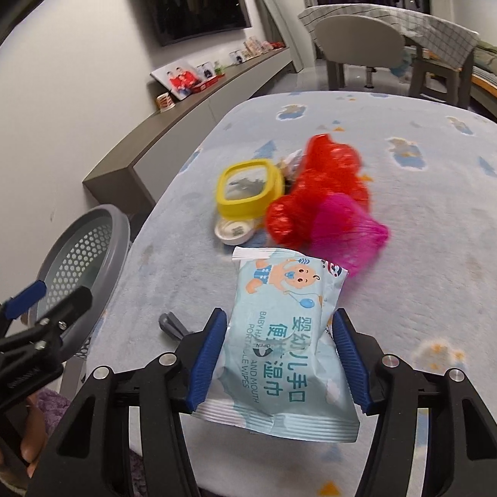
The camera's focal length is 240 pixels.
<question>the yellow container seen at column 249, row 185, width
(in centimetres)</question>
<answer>That'd be about 6.9 centimetres.</answer>
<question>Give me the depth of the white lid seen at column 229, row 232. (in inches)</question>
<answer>9.3 inches.</answer>
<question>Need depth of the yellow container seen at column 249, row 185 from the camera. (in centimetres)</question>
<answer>The yellow container seen at column 249, row 185 sits about 22.5 centimetres away.</answer>
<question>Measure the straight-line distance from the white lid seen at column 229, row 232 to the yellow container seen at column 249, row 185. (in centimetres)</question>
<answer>Roughly 5.1 centimetres.</answer>
